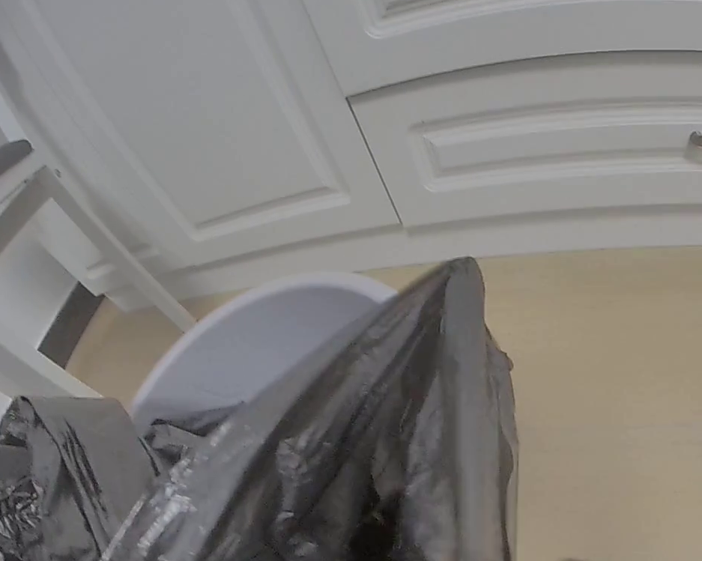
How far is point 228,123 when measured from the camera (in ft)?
1.59

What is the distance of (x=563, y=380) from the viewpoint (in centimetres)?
35.1

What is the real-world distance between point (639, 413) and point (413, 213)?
357mm

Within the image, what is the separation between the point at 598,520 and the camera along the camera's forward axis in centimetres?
24.2

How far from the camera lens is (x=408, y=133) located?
0.42 metres

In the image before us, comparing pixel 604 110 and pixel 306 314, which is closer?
pixel 306 314

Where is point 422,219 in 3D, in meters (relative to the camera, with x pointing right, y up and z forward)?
(0.088, 0.080, 0.500)

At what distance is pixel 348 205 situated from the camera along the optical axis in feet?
1.72

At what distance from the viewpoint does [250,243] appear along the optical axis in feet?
2.08

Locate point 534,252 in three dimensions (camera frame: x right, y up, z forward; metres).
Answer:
(0.243, 0.046, 0.490)

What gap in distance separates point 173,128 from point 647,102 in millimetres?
543

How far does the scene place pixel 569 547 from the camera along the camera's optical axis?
0.24 m

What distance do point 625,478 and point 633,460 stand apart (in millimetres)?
20

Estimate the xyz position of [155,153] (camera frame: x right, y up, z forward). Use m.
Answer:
(-0.277, 0.179, 0.549)

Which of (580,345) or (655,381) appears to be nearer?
(655,381)

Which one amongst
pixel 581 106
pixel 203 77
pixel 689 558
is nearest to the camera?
pixel 689 558

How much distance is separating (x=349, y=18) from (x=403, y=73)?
0.07 metres

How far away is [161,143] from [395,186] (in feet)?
1.06

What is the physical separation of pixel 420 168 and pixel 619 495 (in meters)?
0.40

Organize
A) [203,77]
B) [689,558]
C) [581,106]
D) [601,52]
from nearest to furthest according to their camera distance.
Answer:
[689,558], [601,52], [581,106], [203,77]

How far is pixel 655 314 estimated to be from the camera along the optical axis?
34.7cm

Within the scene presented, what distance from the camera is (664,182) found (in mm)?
337

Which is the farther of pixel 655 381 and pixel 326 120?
pixel 326 120
